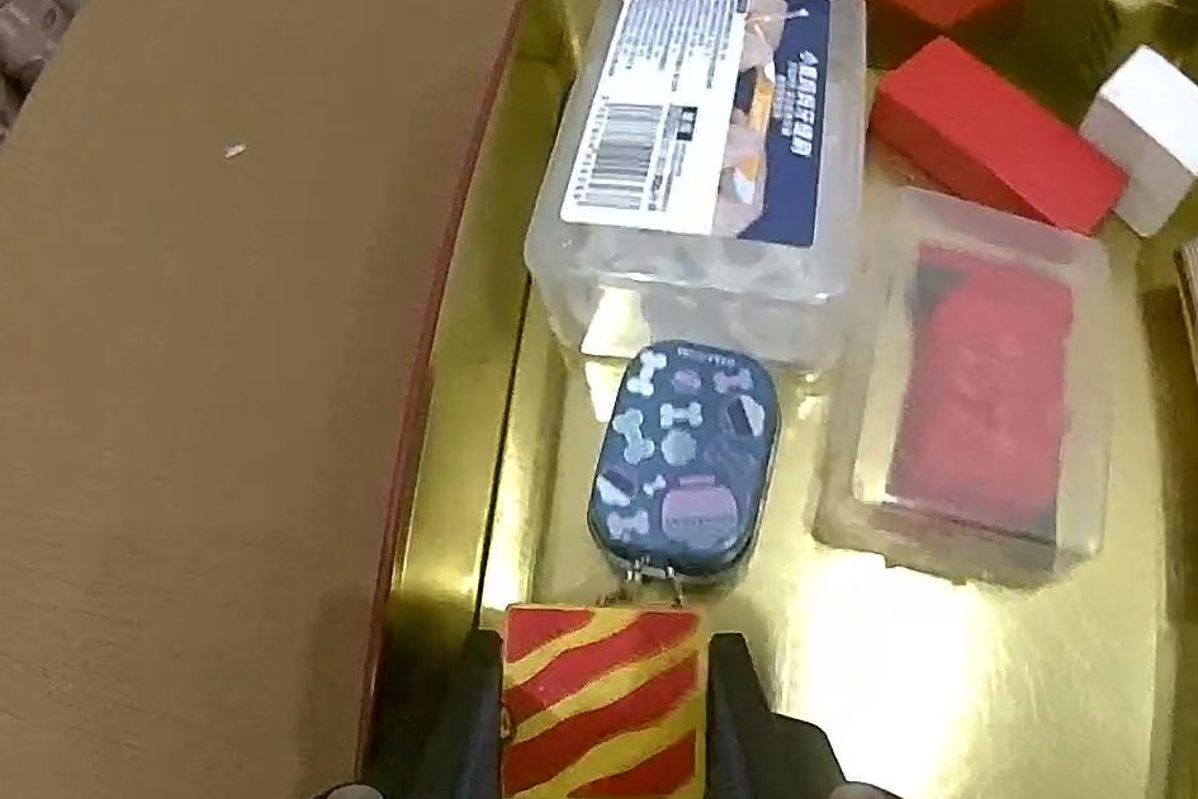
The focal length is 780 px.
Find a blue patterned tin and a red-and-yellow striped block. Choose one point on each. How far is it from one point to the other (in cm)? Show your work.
Blue patterned tin: pixel (687, 458), depth ≈ 12.9 cm
Red-and-yellow striped block: pixel (607, 705), depth ≈ 10.9 cm
Gap in the image plane ≈ 3.8 cm
Depth gap = 12.9 − 10.9 = 2.0 cm
Straight-line distance = √(gap in the image plane² + depth gap²) = √(3.8² + 2.0²) = 4.3 cm
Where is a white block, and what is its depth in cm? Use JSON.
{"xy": [1156, 135], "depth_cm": 13.2}
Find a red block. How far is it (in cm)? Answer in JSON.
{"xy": [991, 135], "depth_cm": 15.0}
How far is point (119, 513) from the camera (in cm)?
17.7
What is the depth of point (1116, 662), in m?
0.13
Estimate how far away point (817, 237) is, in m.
0.13
